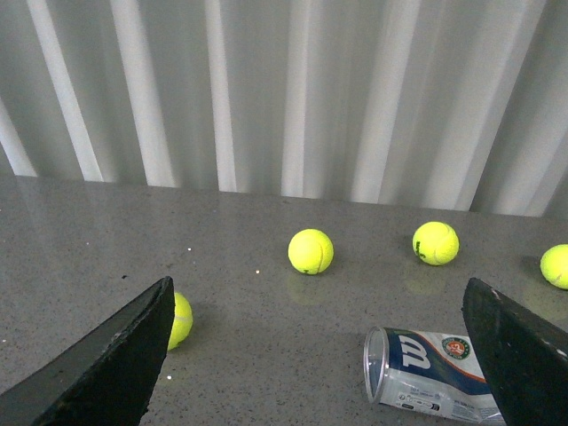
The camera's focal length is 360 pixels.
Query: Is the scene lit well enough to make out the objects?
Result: Yes, the lighting is even and the objects are easy to make out.
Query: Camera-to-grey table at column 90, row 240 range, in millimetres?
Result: Roughly 598 millimetres.
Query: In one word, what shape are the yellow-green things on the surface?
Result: Round
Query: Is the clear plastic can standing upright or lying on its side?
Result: It is lying on its side.
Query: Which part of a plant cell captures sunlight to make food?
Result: The chloroplast
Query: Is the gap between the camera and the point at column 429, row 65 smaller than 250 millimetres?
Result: No.
